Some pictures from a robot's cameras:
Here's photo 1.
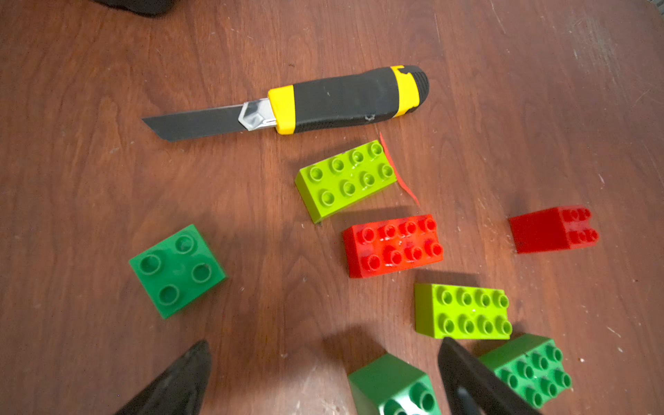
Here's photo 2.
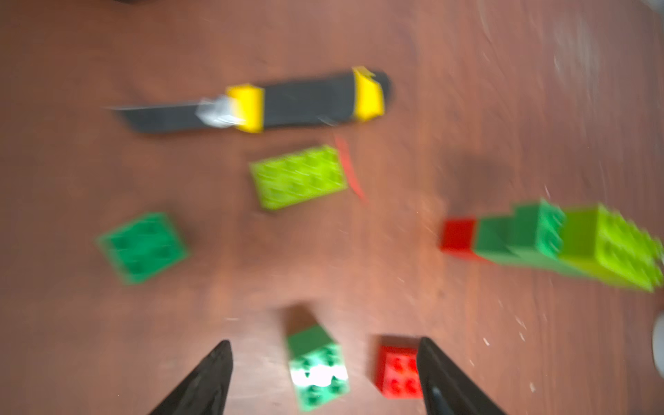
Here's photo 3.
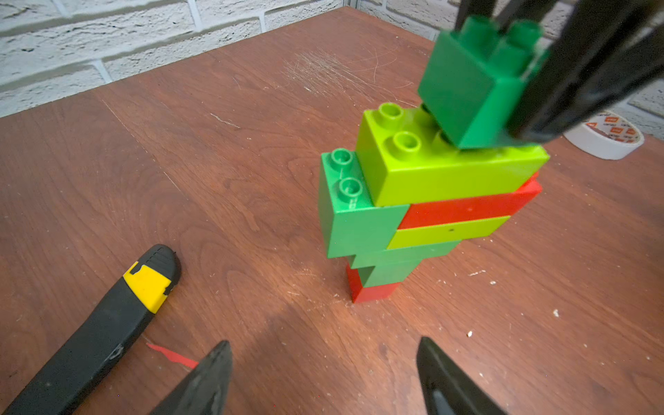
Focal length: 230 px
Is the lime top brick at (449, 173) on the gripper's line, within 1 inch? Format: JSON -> {"answer": false}
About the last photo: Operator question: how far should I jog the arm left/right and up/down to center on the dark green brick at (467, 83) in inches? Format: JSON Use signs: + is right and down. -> {"right_in": 2, "down_in": -4}
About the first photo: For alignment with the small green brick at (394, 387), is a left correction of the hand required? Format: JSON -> {"answer": false}
